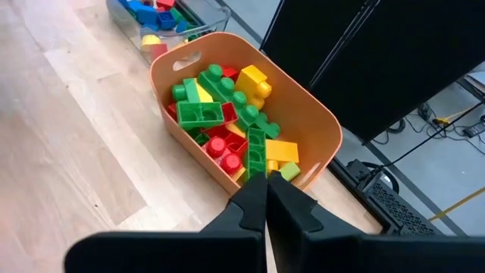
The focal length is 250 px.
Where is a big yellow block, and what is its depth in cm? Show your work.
Location: (251, 83)
Edge pixels: (239, 75), (266, 97)
Size in pixels = sqrt((266 - 239)^2 + (97 - 75)^2) = 35 px
Actual size: about 6.0 cm
Depth = focal length * actual size / size in pixels = 250 * 6.0 / 35 = 42.9 cm
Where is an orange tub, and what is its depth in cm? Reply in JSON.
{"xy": [307, 121], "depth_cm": 41.4}
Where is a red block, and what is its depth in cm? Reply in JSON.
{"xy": [229, 72], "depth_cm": 44.5}
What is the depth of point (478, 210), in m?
1.70
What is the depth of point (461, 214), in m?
1.65
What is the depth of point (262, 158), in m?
0.41
